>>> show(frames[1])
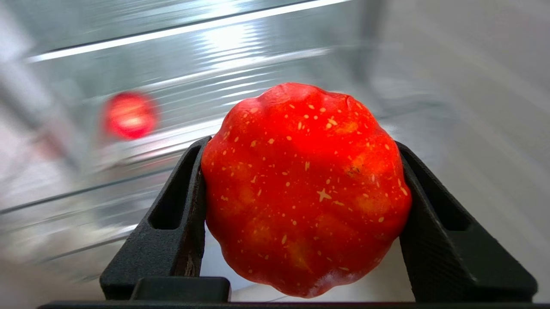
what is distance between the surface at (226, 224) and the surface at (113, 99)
0.460 m.
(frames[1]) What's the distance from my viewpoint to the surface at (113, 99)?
0.458 m.
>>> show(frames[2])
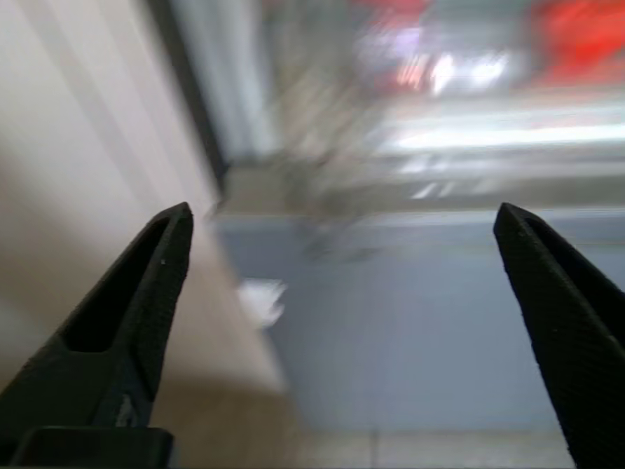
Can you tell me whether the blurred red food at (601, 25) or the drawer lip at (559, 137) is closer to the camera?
The blurred red food.
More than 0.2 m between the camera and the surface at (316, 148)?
Yes.
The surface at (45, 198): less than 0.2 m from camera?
No.
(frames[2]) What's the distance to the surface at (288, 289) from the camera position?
0.425 m.
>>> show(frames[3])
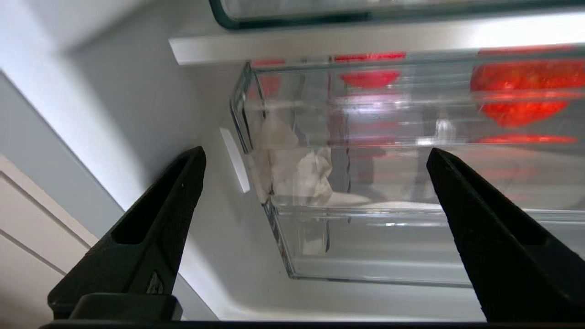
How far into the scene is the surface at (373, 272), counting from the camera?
0.209 m.
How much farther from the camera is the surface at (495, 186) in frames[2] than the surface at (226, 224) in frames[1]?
0.256 m.
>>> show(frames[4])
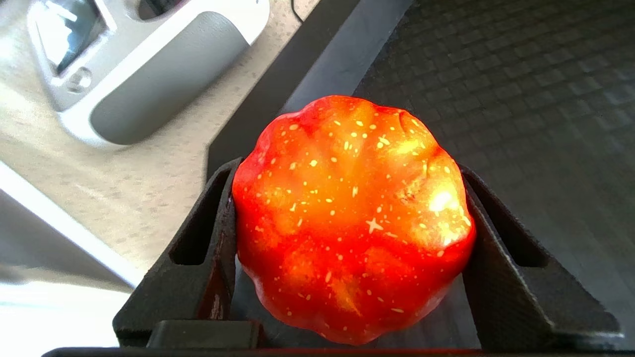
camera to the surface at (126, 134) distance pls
0.222 m.
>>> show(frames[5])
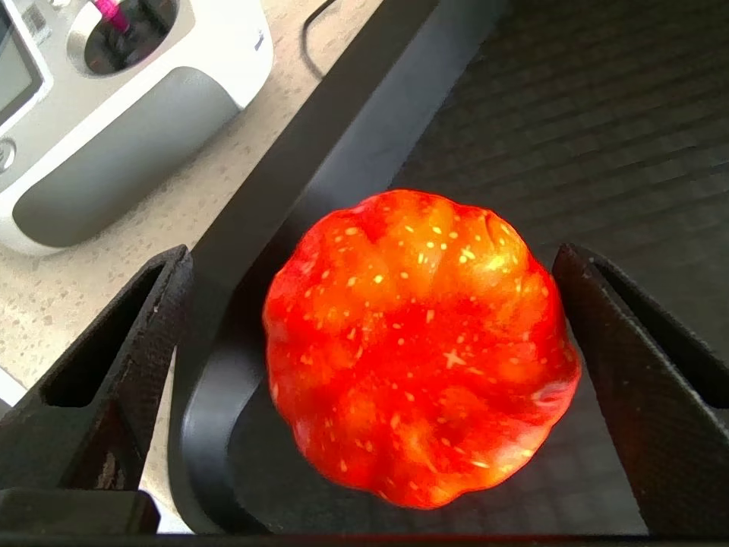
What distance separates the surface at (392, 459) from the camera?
0.109 m.
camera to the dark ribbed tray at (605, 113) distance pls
0.202 m.
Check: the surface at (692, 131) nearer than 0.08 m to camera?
No.
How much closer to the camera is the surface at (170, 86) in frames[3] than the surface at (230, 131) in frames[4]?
0.079 m.
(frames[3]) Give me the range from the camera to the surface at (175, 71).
0.109 m.
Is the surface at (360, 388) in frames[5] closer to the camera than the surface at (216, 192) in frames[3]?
Yes.
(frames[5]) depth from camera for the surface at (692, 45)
0.207 m.
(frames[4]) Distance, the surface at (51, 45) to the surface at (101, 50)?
0.053 m.
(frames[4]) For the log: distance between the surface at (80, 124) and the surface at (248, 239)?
0.181 m.
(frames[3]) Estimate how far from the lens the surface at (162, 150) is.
0.110 m.
